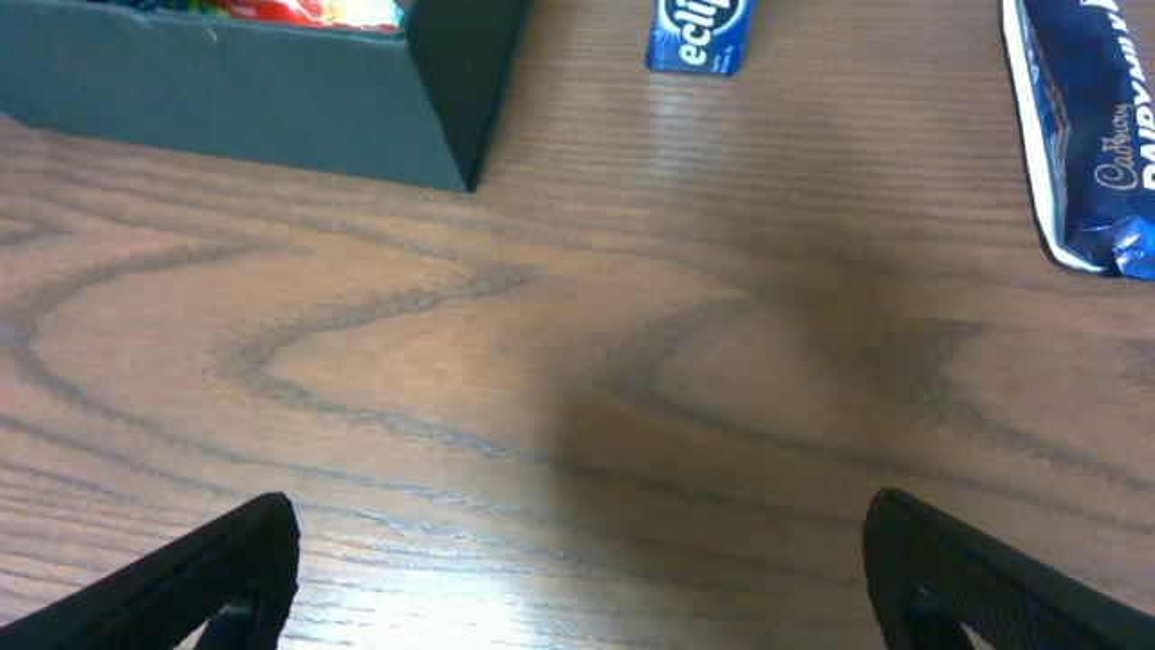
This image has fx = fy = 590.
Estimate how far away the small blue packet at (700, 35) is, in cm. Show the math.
Physical size ≈ 3.7 cm
Endpoints: (650, 32), (745, 38)
Apparent size = sqrt((745 - 650)^2 + (38 - 32)^2) = 95 px
Distance = focal length * physical size / apparent size = 590 * 3.7 / 95 = 23.0 cm
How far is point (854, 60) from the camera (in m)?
0.24
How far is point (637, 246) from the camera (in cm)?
21.7
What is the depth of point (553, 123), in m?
0.24
